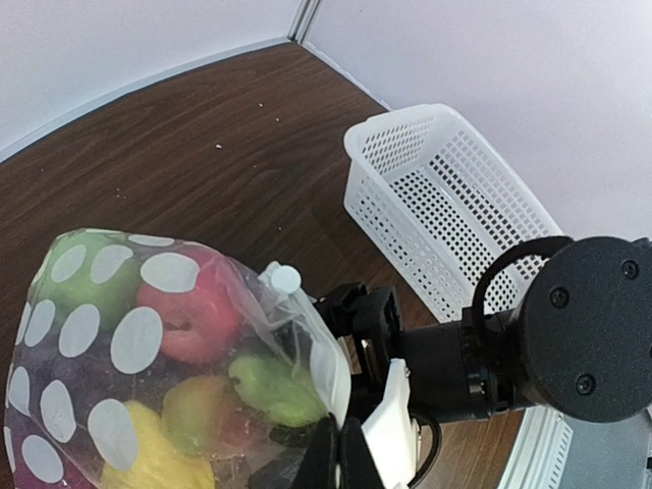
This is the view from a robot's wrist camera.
Tell me the distance from the camera to the bag at 112,336. ~17.8 cm
Which one is closer up, the fruit at 194,317 or pixel 289,153? The fruit at 194,317
Distance of the white basket at 457,194 from the lens? ~51.5 cm
Find the distance between pixel 477,256 and the camera. ~48.4 cm
What's the camera's distance to pixel 457,420? ~15.3 cm
For the log: distance between the bag at 112,336 and the fruit at 194,317? ~5.7 cm
Work out how far pixel 584,156 is from the white basket at 457,194. ~24.3 cm
the depth at pixel 444,56? ~51.0 cm
